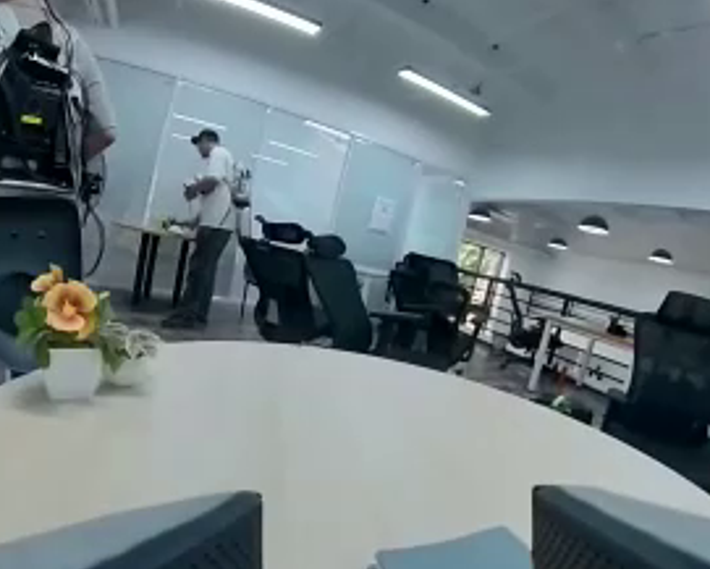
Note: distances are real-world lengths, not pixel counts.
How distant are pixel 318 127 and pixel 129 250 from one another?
255.8cm

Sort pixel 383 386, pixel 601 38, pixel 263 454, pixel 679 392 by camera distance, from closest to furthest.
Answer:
pixel 263 454 < pixel 383 386 < pixel 679 392 < pixel 601 38

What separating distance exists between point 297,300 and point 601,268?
4.89 m

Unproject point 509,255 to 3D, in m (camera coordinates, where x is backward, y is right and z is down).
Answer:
(-5.697, 2.334, -0.456)

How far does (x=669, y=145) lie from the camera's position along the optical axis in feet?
10.73

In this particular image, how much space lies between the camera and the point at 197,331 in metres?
3.24

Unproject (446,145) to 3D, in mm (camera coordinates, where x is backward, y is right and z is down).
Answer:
(-5490, 1302, -2038)

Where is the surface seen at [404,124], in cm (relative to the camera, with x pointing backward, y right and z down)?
(-513.8, 64.4, -217.6)

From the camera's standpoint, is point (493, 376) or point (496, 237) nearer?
point (493, 376)

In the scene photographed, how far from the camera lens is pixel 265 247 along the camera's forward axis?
2.24 metres

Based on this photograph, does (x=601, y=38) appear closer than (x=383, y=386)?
No

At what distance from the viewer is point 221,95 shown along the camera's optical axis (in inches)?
161.31

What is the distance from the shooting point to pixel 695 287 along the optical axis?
4348 millimetres

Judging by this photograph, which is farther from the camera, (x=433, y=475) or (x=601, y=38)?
(x=601, y=38)

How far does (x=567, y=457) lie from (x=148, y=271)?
161.32 inches

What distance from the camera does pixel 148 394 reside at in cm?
48.4

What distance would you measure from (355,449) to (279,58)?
4789 millimetres

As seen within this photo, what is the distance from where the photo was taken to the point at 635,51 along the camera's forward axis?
10.348 feet

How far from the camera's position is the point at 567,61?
3.87 m

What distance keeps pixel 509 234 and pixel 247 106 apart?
4055 millimetres

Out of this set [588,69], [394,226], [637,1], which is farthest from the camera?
[394,226]

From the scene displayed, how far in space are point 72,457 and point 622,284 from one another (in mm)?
6226

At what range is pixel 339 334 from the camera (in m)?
1.94
